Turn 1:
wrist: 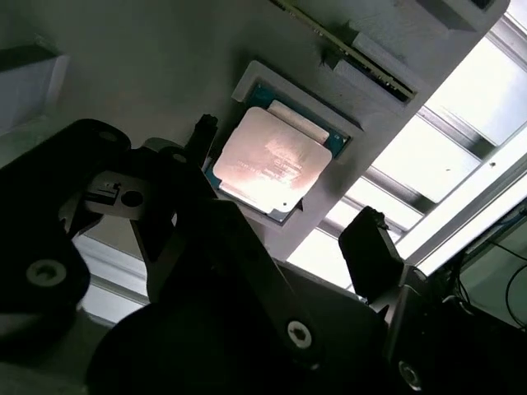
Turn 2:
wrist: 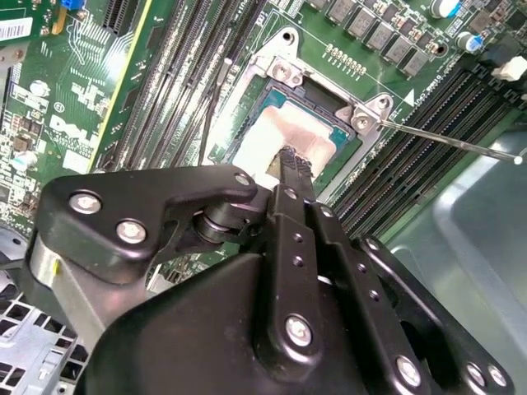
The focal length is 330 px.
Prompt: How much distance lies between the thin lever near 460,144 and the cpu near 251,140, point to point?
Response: about 9.1 centimeters

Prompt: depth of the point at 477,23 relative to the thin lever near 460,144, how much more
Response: about 2.4 centimeters

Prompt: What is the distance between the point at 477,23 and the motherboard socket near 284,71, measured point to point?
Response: about 8.4 centimeters

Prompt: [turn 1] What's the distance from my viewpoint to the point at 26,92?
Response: about 12.7 centimeters

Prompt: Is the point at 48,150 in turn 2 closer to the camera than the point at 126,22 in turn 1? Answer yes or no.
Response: no

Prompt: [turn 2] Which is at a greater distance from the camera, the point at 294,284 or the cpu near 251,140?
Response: the cpu near 251,140

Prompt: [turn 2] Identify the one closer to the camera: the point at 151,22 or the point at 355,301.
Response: the point at 355,301

